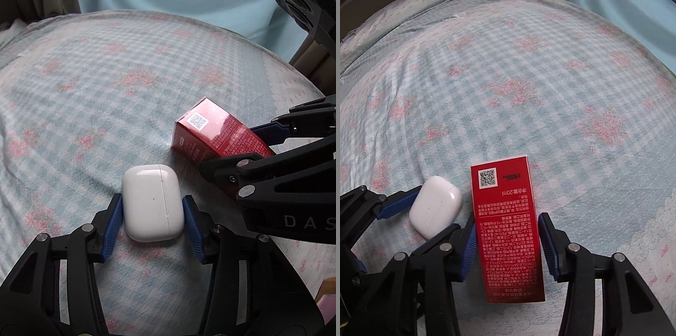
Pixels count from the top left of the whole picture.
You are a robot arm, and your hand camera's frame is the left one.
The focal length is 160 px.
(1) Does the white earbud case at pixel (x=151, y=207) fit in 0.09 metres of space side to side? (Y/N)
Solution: Y
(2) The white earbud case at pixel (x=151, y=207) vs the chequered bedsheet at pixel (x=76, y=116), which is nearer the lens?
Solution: The white earbud case
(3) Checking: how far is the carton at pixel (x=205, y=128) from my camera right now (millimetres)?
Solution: 112 millimetres
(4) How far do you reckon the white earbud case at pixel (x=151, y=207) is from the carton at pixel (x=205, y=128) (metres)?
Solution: 0.068 metres
